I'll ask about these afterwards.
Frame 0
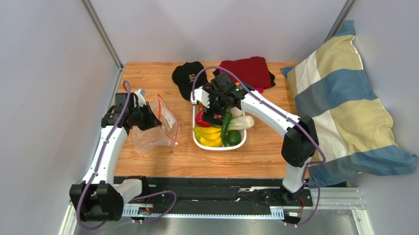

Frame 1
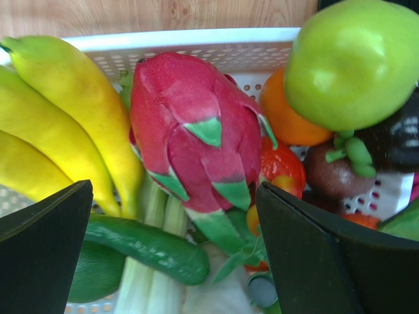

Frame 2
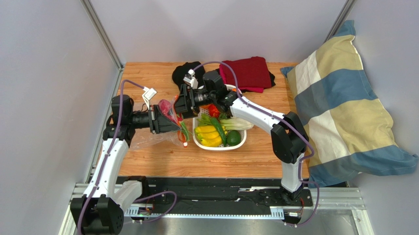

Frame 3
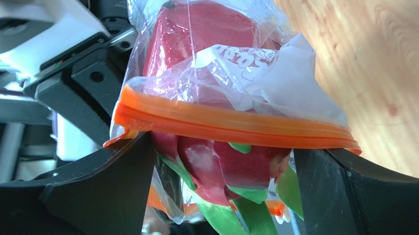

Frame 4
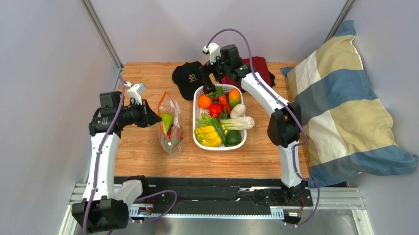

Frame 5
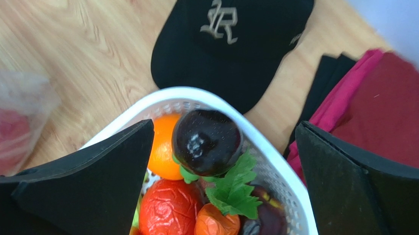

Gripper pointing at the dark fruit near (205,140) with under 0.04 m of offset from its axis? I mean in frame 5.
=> No
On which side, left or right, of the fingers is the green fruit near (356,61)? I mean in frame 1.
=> For the green fruit near (356,61), it's right.
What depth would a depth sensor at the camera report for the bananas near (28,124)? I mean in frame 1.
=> 0.166 m or so.
